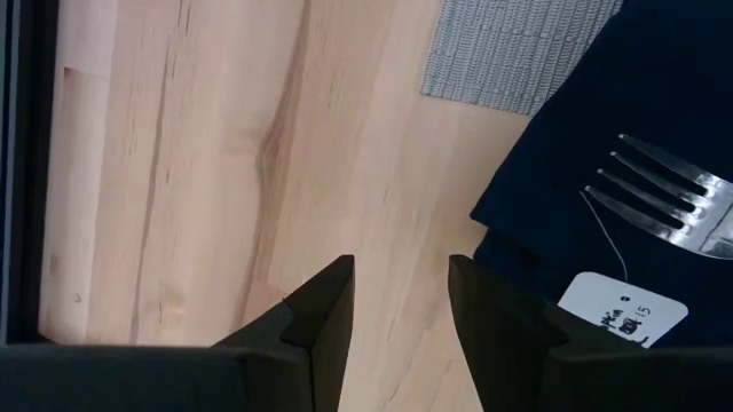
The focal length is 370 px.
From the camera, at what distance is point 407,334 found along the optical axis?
0.19m

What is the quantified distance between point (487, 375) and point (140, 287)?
0.24m

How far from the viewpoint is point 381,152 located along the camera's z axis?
0.18m

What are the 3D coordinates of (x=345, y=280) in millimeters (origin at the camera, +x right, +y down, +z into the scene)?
(-6, 16, 86)

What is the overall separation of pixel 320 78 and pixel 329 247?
0.284 ft

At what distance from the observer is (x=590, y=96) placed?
12.6cm

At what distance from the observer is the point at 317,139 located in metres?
0.19

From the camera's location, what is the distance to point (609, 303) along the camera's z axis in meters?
0.14

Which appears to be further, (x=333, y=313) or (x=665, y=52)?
(x=665, y=52)

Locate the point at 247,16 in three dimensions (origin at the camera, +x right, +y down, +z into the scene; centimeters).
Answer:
(-6.5, -10.3, 19.5)

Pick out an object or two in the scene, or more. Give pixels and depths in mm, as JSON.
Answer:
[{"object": "small white tag", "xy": [624, 309], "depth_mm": 135}]

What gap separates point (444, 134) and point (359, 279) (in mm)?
84

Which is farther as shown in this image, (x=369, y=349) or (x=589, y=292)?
(x=369, y=349)

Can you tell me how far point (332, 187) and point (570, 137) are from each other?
10.9 centimetres

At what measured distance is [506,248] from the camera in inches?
5.75

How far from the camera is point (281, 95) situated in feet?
0.64

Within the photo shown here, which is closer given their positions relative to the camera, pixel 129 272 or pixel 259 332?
pixel 259 332

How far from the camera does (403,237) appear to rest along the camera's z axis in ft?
0.59
